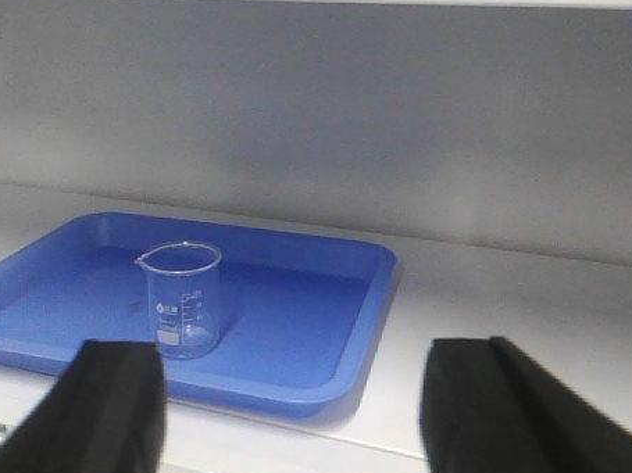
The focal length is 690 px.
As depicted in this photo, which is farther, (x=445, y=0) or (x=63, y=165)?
(x=63, y=165)

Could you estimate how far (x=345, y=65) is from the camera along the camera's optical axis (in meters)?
0.723

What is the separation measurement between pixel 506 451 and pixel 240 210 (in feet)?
2.416

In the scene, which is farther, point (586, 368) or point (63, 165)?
point (63, 165)

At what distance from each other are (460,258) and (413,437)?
30.2 centimetres

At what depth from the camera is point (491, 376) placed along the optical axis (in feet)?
0.346

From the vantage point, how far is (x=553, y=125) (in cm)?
68.9

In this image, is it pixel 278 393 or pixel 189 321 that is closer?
pixel 278 393

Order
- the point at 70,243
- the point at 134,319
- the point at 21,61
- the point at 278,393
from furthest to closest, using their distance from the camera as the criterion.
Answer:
the point at 21,61, the point at 70,243, the point at 134,319, the point at 278,393

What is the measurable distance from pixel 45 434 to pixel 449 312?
1.756 feet

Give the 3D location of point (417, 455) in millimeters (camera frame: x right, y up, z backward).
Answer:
(63, -136, -434)

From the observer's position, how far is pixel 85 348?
0.110 metres

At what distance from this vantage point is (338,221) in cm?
78.6

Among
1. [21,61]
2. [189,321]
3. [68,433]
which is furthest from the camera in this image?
[21,61]

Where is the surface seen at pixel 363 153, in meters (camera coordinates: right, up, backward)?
(0.052, 0.092, -0.751)

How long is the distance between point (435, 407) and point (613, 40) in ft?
2.088

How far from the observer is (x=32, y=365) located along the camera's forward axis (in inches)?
18.99

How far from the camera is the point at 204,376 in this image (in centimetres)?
44.7

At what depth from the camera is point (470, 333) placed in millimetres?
576

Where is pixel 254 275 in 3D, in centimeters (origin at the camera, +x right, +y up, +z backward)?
(-5.8, -3.7, -65.1)

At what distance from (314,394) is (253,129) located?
412 millimetres

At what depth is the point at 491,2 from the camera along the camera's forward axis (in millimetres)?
316

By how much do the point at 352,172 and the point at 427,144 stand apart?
0.089m
